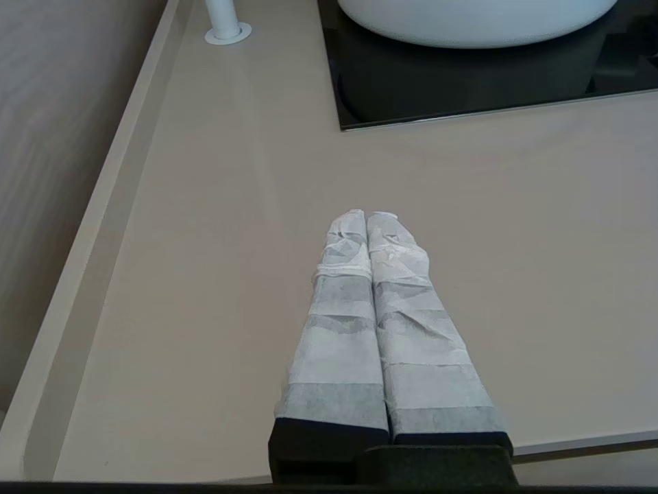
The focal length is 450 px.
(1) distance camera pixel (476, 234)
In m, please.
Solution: Its depth is about 0.313 meters.
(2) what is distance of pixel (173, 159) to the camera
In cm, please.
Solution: Roughly 39.9 centimeters from the viewpoint.
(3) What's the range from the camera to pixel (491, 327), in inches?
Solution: The depth is 10.5 inches.
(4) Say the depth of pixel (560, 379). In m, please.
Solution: Pixel (560, 379) sits about 0.245 meters away.
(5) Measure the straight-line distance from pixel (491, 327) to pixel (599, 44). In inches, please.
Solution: Roughly 13.2 inches.
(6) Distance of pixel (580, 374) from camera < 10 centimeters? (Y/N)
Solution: N
